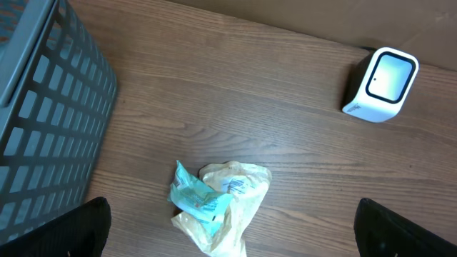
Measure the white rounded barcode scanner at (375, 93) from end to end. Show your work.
True size ≈ 13.9 cm
Opposite edges: (364, 119), (394, 49)
Apparent size = √((394 − 364)² + (119 − 49)²) = 76 px
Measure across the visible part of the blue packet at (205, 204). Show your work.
True size ≈ 10.3 cm
Opposite edges: (172, 183), (223, 216)
Apparent size = √((223 − 172)² + (216 − 183)²) = 61 px
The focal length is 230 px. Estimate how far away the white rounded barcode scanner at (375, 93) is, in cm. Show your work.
Distance from the camera = focal length × true size / apparent size = 230 × 13.9 / 76 = 42.1 cm
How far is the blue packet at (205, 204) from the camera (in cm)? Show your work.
Distance from the camera = focal length × true size / apparent size = 230 × 10.3 / 61 = 38.8 cm
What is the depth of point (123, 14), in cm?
48.6
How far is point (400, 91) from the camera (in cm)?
42.7
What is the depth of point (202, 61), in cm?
48.3
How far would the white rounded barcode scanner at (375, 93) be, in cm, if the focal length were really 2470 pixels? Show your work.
Distance from the camera = focal length × true size / apparent size = 2470 × 13.9 / 76 = 451.8 cm
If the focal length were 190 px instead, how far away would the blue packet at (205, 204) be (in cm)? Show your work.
Distance from the camera = focal length × true size / apparent size = 190 × 10.3 / 61 = 32.1 cm
